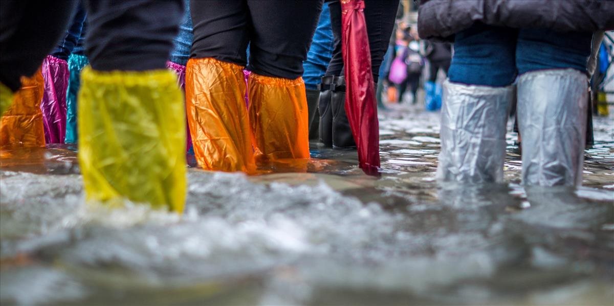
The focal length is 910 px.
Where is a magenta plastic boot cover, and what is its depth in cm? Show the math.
Location: (55, 98)
Edges: (54, 143), (55, 57)
Apparent span = √((55 − 54)² + (143 − 57)²) = 86 px
Physical span ≈ 32.1 cm
Distance from the camera = focal length × physical span ÷ apparent span = 910 × 32.1 ÷ 86 = 339.7 cm
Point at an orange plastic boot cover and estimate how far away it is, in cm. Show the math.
Location: (218, 115)
Edges: (207, 57), (229, 170)
Apparent span = √((229 − 207)² + (170 − 57)²) = 115 px
Physical span ≈ 31.9 cm
Distance from the camera = focal length × physical span ÷ apparent span = 910 × 31.9 ÷ 115 = 252.4 cm
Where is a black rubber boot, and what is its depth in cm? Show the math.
Location: (340, 116)
Edges: (336, 76), (343, 147)
Apparent span = √((343 − 336)² + (147 − 76)²) = 71 px
Physical span ≈ 26.8 cm
Distance from the camera = focal length × physical span ÷ apparent span = 910 × 26.8 ÷ 71 = 343.5 cm
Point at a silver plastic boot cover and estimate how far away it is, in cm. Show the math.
Location: (552, 126)
Edges: (552, 70), (552, 185)
Apparent span = 185 − 70 = 115 px
Physical span ≈ 28.0 cm
Distance from the camera = focal length × physical span ÷ apparent span = 910 × 28.0 ÷ 115 = 221.6 cm
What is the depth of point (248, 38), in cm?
266.1
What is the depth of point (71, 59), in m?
3.482
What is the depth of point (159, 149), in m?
1.854
